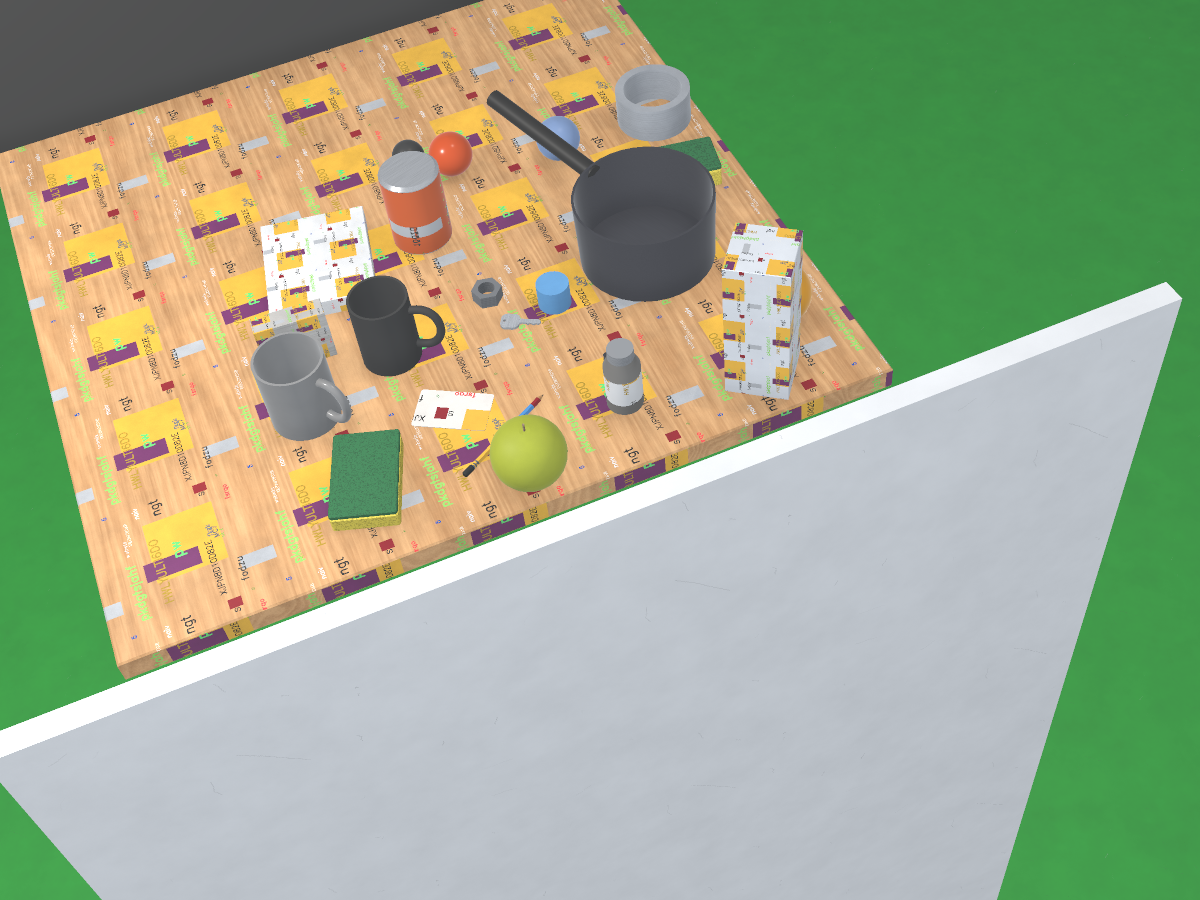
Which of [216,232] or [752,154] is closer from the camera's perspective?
[216,232]

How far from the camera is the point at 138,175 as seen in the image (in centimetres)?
202.5

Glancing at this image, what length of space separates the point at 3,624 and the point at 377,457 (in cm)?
127.2

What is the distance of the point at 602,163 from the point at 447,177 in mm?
247

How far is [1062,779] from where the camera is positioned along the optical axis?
227.3 centimetres

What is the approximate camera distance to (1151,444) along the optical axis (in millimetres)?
2646

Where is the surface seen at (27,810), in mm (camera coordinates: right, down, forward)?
(-392, 247, 1040)

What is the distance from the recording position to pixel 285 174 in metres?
2.001

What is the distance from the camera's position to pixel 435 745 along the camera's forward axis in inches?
46.83

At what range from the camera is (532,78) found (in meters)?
2.084

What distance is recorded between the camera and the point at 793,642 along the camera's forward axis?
129.9 cm

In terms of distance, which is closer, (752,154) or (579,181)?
(579,181)

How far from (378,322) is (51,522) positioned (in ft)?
4.318

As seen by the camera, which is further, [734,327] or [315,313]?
[315,313]

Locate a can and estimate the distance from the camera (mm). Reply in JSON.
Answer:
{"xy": [415, 202], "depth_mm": 1813}

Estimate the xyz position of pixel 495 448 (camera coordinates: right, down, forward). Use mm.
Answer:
(-110, -2, 1600)

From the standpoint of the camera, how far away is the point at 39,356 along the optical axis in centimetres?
300.7

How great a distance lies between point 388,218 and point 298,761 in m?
0.898
